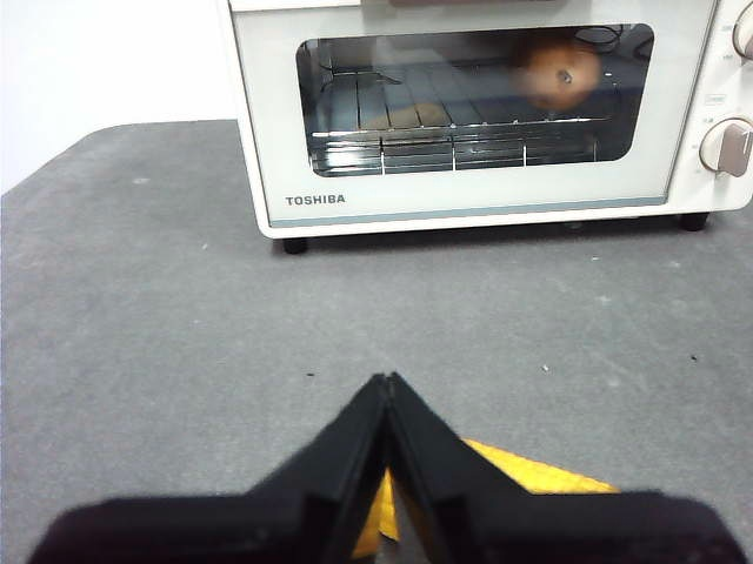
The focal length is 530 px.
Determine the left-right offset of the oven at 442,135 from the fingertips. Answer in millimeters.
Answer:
38 millimeters right to line up with the oven at 442,135.
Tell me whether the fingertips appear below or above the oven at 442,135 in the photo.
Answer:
The fingertips appear below the oven at 442,135 in the photo.
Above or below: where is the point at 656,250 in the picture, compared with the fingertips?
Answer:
In the picture, the point at 656,250 is above the fingertips.
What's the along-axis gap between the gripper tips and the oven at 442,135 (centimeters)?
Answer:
About 26.9 centimeters, forward only.
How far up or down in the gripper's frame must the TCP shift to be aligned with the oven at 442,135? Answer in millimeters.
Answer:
In the gripper frame, the vertical correction needed to align with the oven at 442,135 is 38 millimeters up.
